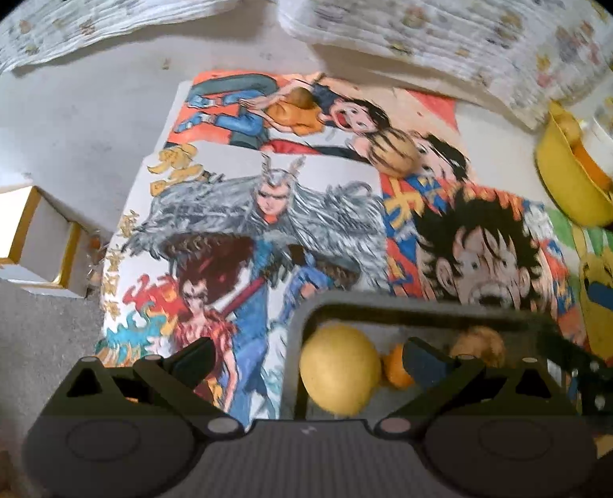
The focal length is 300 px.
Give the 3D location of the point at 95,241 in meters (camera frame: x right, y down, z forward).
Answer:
(-0.708, -0.037, 0.804)

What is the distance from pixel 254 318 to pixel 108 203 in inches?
26.24

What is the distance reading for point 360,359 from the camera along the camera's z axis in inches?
6.87

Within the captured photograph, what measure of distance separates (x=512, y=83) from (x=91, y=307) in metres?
1.207

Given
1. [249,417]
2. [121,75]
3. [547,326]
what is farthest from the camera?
[121,75]

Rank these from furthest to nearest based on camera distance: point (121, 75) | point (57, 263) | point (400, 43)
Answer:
point (57, 263), point (121, 75), point (400, 43)

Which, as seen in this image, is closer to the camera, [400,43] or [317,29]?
[317,29]

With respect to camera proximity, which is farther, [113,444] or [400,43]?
[400,43]

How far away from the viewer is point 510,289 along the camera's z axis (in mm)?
258

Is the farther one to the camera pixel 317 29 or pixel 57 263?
pixel 57 263

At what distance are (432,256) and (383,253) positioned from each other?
5.2cm

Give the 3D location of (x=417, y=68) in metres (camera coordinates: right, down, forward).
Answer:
(0.141, -0.236, 0.309)

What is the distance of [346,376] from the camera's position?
0.169 m

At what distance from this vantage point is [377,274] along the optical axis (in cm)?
25.1

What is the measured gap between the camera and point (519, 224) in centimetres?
29.7

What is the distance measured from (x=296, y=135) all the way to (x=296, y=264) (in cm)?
15.9

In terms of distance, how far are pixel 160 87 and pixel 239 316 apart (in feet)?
1.231

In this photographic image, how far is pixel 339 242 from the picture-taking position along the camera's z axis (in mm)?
261

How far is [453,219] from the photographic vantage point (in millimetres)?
287

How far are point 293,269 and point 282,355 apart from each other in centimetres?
6.9

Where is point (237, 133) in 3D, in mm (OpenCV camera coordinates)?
(-76, -128, 301)

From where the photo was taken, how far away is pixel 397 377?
0.194 metres

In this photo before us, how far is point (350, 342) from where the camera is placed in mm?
179
